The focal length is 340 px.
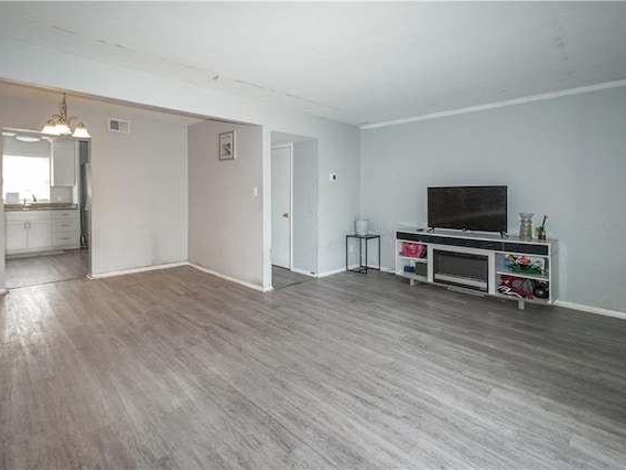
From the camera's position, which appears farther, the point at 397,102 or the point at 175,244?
the point at 175,244

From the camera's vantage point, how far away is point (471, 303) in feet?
13.6

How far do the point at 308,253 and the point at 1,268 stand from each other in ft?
13.7

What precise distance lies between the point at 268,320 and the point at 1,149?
4.13 meters

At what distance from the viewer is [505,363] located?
2685mm

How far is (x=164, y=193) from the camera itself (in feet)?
19.8

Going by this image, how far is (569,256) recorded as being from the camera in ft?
13.2

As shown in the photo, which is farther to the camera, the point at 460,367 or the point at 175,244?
the point at 175,244

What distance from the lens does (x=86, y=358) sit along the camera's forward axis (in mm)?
2732

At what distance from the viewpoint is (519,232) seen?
170 inches

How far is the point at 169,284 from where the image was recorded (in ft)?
16.4

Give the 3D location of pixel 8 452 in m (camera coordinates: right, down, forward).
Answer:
(-1.53, 1.09, 1.72)

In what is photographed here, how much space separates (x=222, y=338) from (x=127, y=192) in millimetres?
3662

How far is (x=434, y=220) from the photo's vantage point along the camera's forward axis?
496 centimetres

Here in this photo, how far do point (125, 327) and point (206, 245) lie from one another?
257 cm

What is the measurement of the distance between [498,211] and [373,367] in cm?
284

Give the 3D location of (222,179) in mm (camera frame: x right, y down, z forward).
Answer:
(-1431, -875, 5377)

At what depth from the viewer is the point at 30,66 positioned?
9.19 ft

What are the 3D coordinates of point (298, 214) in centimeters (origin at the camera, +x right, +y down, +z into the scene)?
(-25, -34, 577)

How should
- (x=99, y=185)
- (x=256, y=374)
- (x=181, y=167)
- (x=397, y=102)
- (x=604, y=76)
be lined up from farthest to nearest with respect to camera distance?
(x=181, y=167)
(x=99, y=185)
(x=397, y=102)
(x=604, y=76)
(x=256, y=374)

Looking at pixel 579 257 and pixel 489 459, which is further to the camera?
pixel 579 257

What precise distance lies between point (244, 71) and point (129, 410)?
298 centimetres

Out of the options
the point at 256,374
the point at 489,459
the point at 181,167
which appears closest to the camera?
the point at 489,459
